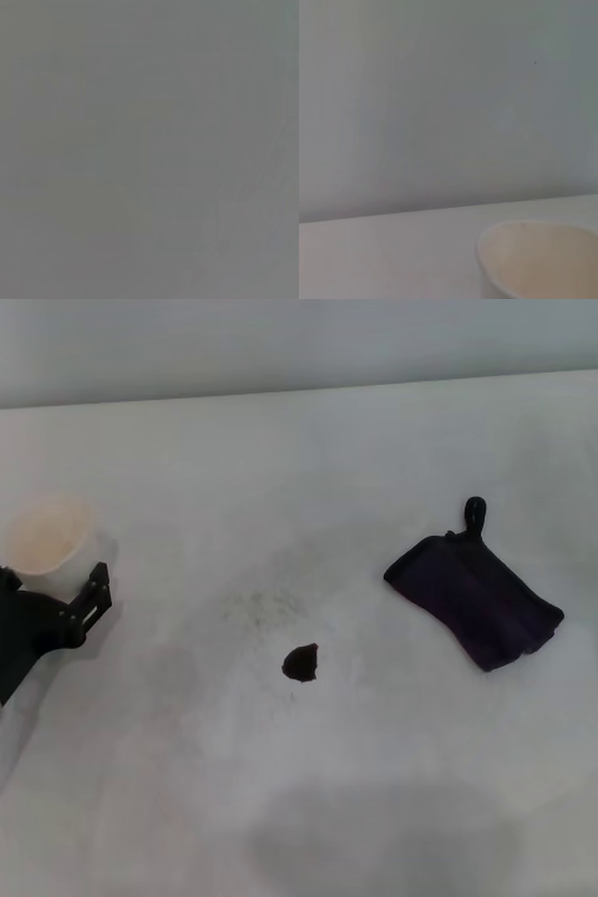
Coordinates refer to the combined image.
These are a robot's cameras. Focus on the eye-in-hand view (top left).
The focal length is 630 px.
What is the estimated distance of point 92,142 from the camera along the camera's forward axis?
31.7cm

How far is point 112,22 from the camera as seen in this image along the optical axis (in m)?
0.300

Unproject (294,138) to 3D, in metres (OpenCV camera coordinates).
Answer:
(0.076, -0.006, 0.340)

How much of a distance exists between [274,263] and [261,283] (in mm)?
15

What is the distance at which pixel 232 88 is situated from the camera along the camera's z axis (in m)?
0.324

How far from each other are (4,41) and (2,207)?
85 millimetres

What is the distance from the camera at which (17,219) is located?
322 millimetres

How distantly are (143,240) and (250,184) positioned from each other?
0.065 m

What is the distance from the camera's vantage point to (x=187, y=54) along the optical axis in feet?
1.026

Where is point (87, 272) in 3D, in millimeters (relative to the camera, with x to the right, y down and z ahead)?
(-34, 67, 341)

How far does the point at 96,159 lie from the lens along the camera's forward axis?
0.321 m

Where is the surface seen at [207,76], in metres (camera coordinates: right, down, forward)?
(0.028, -0.036, 0.319)

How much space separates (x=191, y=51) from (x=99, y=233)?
0.351 ft

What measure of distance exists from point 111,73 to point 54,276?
11.5 cm

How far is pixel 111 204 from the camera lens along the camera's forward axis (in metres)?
0.330

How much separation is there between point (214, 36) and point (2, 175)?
0.125 m

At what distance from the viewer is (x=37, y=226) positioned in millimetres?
326

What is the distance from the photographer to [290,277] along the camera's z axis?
0.369m
